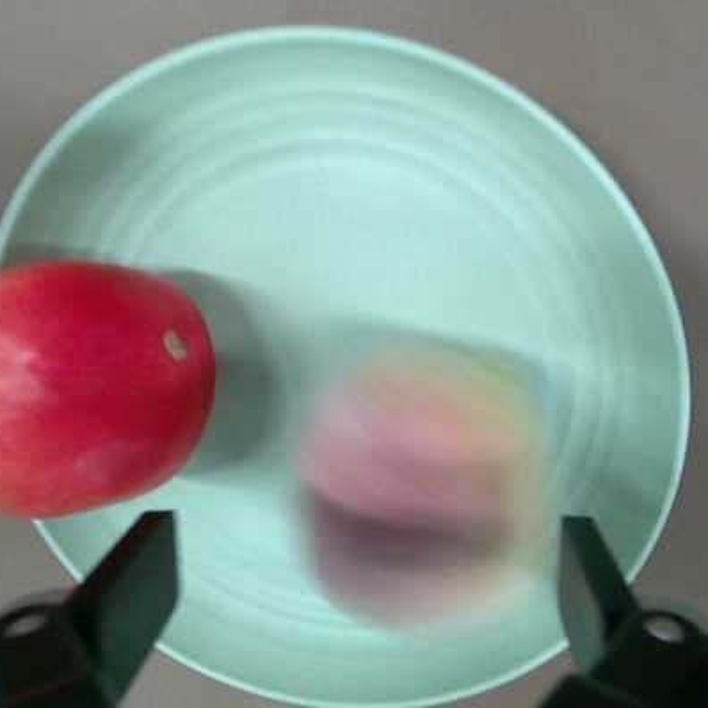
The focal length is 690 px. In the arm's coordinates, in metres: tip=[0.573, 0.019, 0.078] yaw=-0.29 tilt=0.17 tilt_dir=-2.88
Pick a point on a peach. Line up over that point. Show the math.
Peach: pixel (418, 482)
Where the gripper would land: (410, 429)
Offset right in the image ≈ 0.003 m
Offset up in the image ≈ -0.017 m
Image right, in the arm's axes = (cos(yaw), sin(yaw)) = (cos(-0.29), sin(-0.29)) = (0.958, -0.286)
Image up, in the arm's axes = (-sin(yaw), cos(yaw)) = (0.286, 0.958)
Move = offset right * image right + offset up * image up = 0.003 * (0.958, -0.286) + (-0.017) * (0.286, 0.958) = (-0.002, -0.017) m
Target = tip + move = (0.573, 0.019) + (-0.002, -0.017) = (0.571, 0.002) m
Distance to move = sqrt((-0.002)^2 + (-0.017)^2) = 0.017 m
Lined up before the move (within 0.02 m)? 0.017 < 0.02, so yes
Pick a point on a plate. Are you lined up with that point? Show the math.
Plate: pixel (344, 173)
Where the gripper would land: (410, 429)
Offset right in the image ≈ -0.021 m
Offset up in the image ≈ 0.082 m
Image right, in the arm's axes = (cos(yaw), sin(yaw)) = (cos(-0.29), sin(-0.29)) = (0.958, -0.286)
Image up, in the arm's axes = (-sin(yaw), cos(yaw)) = (0.286, 0.958)
Move = offset right * image right + offset up * image up = -0.021 * (0.958, -0.286) + 0.082 * (0.286, 0.958) = (0.003, 0.085) m
Target = tip + move = (0.573, 0.019) + (0.003, 0.085) = (0.576, 0.104) m
Distance to move = sqrt(0.003^2 + 0.085^2) = 0.085 m
Lined up (within 0.02 m)? 0.085 >= 0.02, so no
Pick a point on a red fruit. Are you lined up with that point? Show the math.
Red fruit: pixel (63, 383)
Where the gripper would land: (410, 429)
Offset right in the image ≈ -0.077 m
Offset up in the image ≈ 0.035 m
Image right, in the arm's axes = (cos(yaw), sin(yaw)) = (cos(-0.29), sin(-0.29)) = (0.958, -0.286)
Image up, in the arm's axes = (-sin(yaw), cos(yaw)) = (0.286, 0.958)
Move = offset right * image right + offset up * image up = -0.077 * (0.958, -0.286) + 0.035 * (0.286, 0.958) = (-0.064, 0.056) m
Target = tip + move = (0.573, 0.019) + (-0.064, 0.056) = (0.509, 0.075) m
Distance to move = sqrt((-0.064)^2 + 0.056^2) = 0.085 m
Lined up (within 0.02 m)? 0.085 >= 0.02, so no
